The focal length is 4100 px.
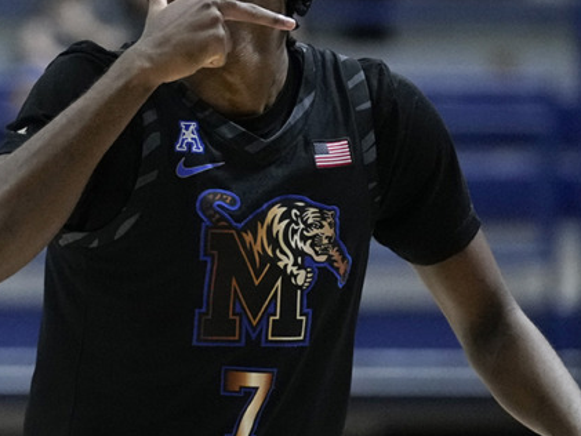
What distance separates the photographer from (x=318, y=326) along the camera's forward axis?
6.81 m

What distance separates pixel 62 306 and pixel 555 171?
14293 mm

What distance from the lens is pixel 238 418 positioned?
6.64 meters

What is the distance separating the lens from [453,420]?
21.1 meters

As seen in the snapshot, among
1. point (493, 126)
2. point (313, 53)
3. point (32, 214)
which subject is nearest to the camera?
point (32, 214)

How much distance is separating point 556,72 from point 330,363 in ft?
62.3

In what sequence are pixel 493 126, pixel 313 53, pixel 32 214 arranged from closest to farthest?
pixel 32 214 → pixel 313 53 → pixel 493 126

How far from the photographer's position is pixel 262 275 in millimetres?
6629

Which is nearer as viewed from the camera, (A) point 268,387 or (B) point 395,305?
(A) point 268,387

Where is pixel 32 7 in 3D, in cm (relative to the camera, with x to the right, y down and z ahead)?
(-145, -118, 2305)

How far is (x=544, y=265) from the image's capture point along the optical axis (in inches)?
799

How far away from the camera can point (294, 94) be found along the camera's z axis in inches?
275

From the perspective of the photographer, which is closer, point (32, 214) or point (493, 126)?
point (32, 214)

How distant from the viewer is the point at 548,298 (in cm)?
2024

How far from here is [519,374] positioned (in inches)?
291

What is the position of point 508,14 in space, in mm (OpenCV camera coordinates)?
(1199, -1119, 22556)

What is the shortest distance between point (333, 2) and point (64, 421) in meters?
16.4

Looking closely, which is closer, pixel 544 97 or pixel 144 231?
pixel 144 231

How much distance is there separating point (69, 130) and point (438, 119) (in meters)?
1.47

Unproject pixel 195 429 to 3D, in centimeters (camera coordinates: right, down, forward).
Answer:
(-15, 34, 660)

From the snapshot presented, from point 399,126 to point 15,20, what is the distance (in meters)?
17.1

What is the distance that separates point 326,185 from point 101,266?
457 mm

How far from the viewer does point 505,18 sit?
22.6 meters
